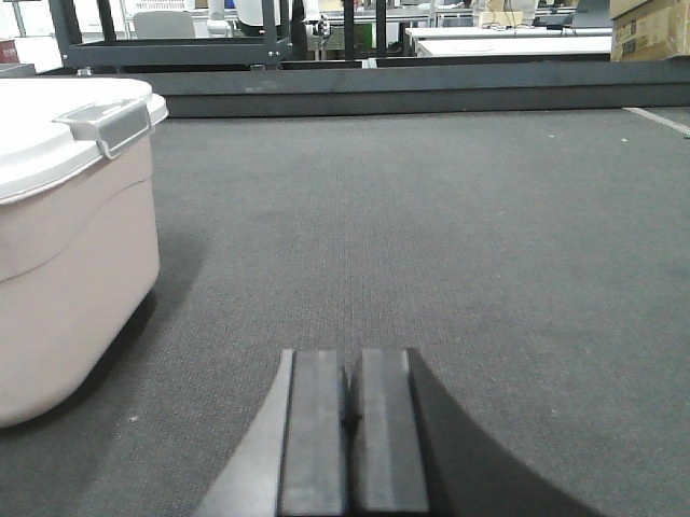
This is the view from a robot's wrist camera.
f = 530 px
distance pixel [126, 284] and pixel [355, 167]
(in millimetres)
397
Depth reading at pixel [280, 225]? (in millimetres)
542
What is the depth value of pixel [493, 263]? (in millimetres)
453
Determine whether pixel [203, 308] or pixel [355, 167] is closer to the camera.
pixel [203, 308]
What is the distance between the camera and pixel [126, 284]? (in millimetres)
359
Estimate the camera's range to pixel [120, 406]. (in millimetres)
313
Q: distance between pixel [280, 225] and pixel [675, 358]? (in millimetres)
354
